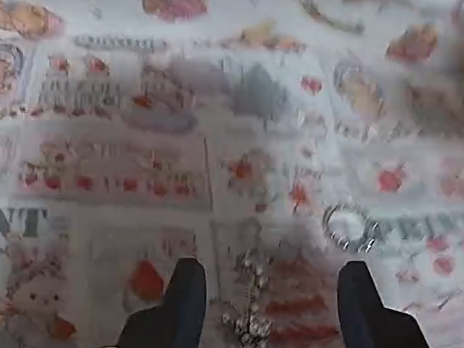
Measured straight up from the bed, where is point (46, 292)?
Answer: 0.0 cm.
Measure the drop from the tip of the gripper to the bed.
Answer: 1.8 cm.
